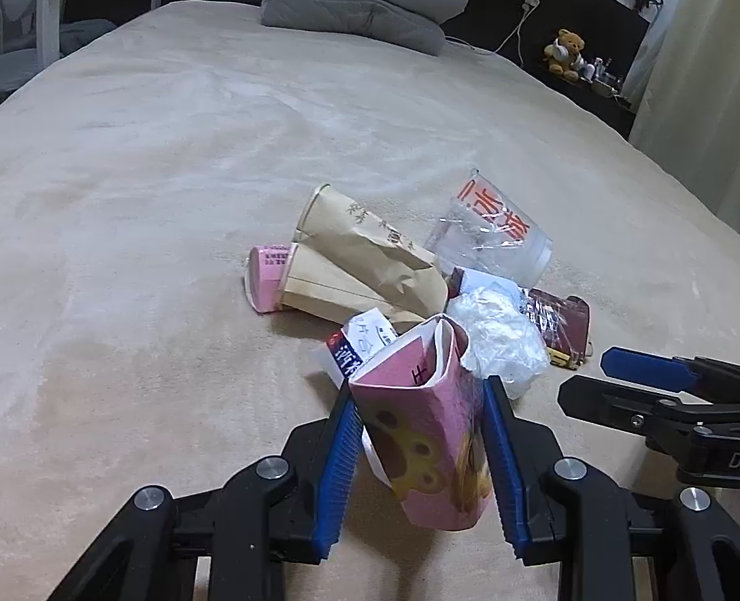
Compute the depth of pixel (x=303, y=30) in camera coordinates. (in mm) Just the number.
1078
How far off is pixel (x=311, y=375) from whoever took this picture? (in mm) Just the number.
204
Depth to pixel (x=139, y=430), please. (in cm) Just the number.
15.1
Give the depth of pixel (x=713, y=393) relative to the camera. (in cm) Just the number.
16.9
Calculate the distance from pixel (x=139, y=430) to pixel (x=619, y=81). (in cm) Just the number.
253.3
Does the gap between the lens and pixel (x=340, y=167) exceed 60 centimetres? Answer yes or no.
no
